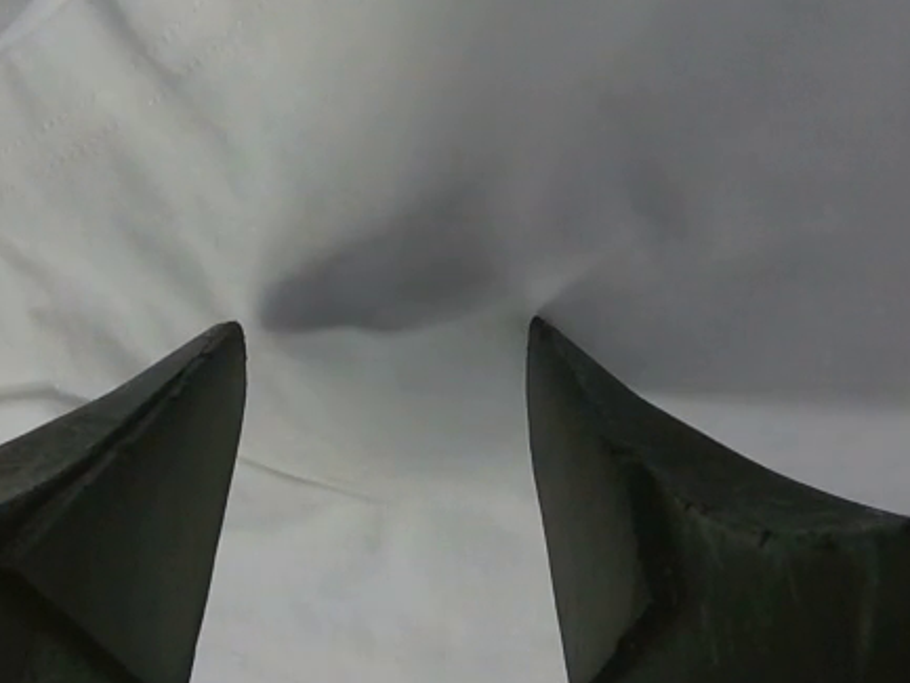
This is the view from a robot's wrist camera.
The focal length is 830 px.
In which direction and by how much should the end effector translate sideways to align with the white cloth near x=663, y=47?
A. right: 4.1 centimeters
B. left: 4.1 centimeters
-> A. right: 4.1 centimeters
